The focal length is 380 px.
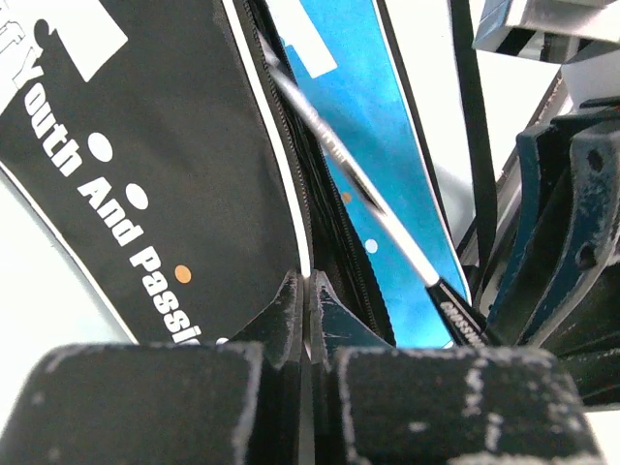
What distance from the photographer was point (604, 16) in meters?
0.127

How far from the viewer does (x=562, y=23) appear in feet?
0.428

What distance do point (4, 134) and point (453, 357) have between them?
0.831ft

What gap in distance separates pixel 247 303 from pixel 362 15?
228mm

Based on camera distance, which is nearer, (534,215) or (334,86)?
(534,215)

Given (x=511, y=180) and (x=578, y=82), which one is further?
(x=511, y=180)

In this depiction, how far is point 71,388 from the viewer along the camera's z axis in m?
0.032

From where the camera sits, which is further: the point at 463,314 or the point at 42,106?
the point at 42,106

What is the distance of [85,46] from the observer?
0.167 meters

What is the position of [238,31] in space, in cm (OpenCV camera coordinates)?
(-2.7, -7.3, 13.5)

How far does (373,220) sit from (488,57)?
0.198 metres

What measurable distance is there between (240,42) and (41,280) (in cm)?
17.5

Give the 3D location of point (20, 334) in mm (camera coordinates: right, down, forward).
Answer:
(-161, 55, 206)

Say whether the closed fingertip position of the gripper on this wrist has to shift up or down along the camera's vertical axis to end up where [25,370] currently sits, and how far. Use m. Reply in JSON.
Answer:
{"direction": "down", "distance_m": 0.057}

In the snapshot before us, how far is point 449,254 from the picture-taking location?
0.283 m

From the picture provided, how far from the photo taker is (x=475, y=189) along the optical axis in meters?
0.322

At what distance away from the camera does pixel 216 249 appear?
176 millimetres

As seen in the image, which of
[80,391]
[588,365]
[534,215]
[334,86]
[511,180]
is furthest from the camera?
[511,180]

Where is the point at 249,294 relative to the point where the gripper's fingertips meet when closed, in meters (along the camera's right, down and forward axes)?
(-0.027, 0.010, 0.025)

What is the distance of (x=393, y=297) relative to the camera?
0.888 feet

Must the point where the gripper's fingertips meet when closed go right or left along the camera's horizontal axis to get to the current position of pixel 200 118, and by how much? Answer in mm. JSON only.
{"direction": "left", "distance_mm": 46}

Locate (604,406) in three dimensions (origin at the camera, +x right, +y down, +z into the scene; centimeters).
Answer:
(10.7, 6.3, 13.7)

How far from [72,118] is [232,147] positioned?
0.091 metres

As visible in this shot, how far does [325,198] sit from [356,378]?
133 millimetres

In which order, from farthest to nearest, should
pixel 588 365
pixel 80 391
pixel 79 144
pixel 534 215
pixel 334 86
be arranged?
pixel 334 86 > pixel 79 144 > pixel 534 215 > pixel 588 365 > pixel 80 391

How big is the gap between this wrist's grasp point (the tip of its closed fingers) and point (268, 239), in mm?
26

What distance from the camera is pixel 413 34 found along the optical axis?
30.6 cm
